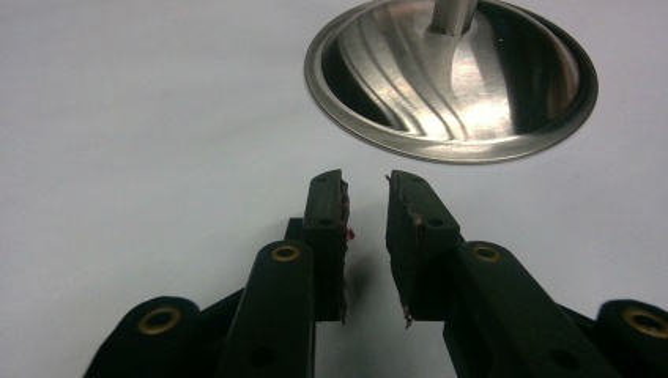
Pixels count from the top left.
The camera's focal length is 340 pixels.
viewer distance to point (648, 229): 0.120 m.
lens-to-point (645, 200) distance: 0.127 m.
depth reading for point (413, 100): 0.160 m.
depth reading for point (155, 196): 0.140 m.
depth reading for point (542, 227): 0.123 m.
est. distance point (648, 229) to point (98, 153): 0.224 m.
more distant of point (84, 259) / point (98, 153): Point (98, 153).
